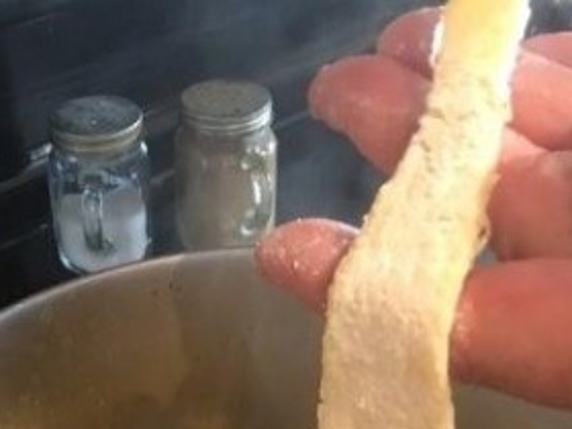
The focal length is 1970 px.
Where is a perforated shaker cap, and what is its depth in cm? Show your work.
Pixel: (227, 107)
Edges: (182, 105), (270, 107)
Size in pixels = sqrt((270 - 182)^2 + (107 - 105)^2) = 88 px
Physical size: about 4.2 cm
Depth = focal length * physical size / size in pixels = 1970 * 4.2 / 88 = 94.0 cm
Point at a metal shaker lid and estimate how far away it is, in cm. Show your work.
Pixel: (97, 125)
Edges: (50, 127), (141, 121)
Size in pixels = sqrt((141 - 50)^2 + (127 - 121)^2) = 91 px
Physical size: about 4.3 cm
Depth = focal length * physical size / size in pixels = 1970 * 4.3 / 91 = 93.1 cm
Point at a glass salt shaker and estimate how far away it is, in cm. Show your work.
Pixel: (99, 182)
Edges: (97, 97), (103, 268)
Size in pixels = sqrt((103 - 97)^2 + (268 - 97)^2) = 171 px
Physical size: about 8.3 cm
Depth = focal length * physical size / size in pixels = 1970 * 8.3 / 171 = 95.6 cm
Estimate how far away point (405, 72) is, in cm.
87.8
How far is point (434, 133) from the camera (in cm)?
81.6
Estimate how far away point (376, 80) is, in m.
0.875
